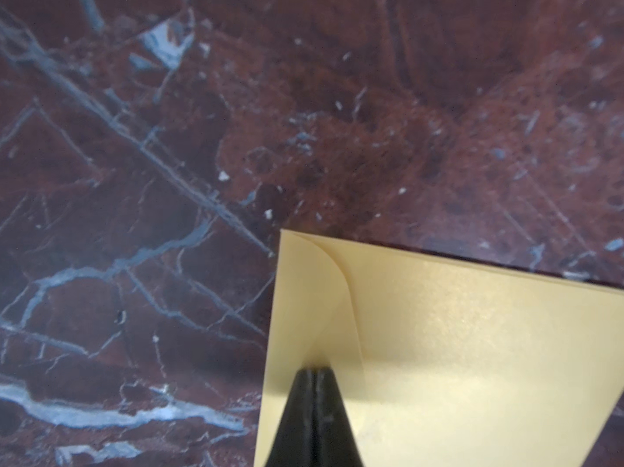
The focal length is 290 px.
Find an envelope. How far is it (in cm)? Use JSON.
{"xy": [484, 362], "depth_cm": 9.0}
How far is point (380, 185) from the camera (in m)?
0.079
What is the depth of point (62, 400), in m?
0.109
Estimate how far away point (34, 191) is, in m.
0.086
